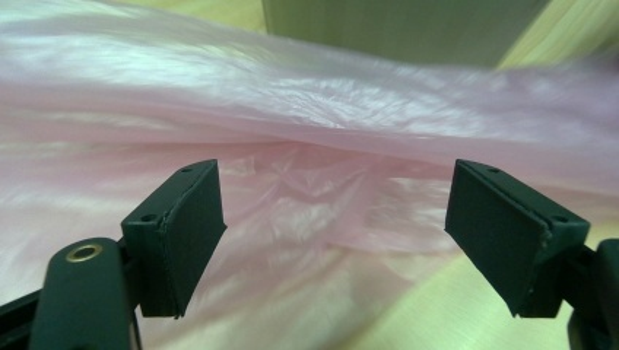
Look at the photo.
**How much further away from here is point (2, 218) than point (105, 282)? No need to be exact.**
Something like 0.09 meters.

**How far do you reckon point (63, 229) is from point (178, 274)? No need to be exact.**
Around 0.10 meters, point to point.

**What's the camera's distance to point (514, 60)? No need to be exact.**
Roughly 0.20 meters from the viewpoint.

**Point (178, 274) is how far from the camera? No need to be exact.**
The camera is 0.07 meters from point (178, 274).

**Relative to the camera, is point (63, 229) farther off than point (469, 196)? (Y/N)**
Y

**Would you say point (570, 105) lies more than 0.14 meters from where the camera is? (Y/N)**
Y

